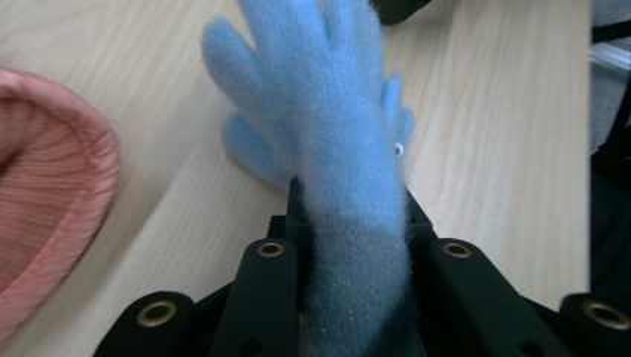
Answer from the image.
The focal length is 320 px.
1. Which sits closer to the camera, pixel (64, 333) or the fluffy blue glove located at (328, 140), in this frame? Answer in a sentence.
From the camera's viewpoint, the closer of pixel (64, 333) and the fluffy blue glove located at (328, 140) is the fluffy blue glove located at (328, 140).
2. What depth does the camera see pixel (338, 322) at, in cm? Roughly is fine. Answer in a sentence.
In this image, the depth of pixel (338, 322) is roughly 7 cm.
3. Distance of pixel (154, 130) from camera < 20 cm? Answer yes or no.
yes
